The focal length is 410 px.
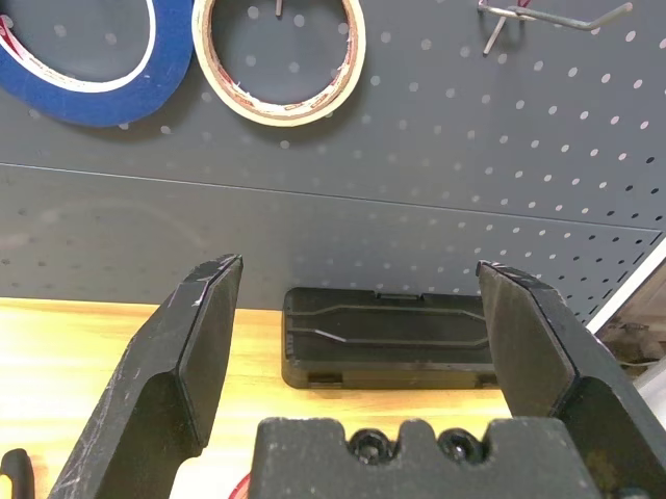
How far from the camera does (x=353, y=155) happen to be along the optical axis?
28.2 centimetres

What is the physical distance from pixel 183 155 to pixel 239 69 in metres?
0.07

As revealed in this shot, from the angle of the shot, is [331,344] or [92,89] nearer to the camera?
[92,89]

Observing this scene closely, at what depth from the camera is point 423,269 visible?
35.8cm

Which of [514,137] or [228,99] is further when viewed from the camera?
[514,137]

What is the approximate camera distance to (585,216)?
0.34m

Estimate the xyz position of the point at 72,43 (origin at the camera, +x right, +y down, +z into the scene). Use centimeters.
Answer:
(-13.6, -11.1, 21.7)

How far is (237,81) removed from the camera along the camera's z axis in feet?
0.79

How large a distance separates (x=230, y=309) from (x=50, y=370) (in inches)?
10.35

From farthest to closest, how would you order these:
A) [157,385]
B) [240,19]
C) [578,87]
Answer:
[578,87], [240,19], [157,385]

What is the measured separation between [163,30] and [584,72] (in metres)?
0.26

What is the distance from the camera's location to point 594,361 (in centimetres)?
7.8

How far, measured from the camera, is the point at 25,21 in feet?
0.69

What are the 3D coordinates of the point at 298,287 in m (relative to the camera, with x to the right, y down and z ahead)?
(-0.025, 0.032, 0.356)

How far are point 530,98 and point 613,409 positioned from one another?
9.78 inches

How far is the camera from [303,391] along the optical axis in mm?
314

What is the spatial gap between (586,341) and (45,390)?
32.7 cm

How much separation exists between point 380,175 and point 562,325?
21.8cm

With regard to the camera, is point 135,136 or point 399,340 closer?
point 135,136

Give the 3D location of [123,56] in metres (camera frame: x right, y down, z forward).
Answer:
(-0.112, -0.107, 0.224)

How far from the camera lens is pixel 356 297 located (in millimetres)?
356

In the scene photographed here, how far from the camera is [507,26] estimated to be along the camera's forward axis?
0.24 metres

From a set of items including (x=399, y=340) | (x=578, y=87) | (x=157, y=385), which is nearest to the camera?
(x=157, y=385)
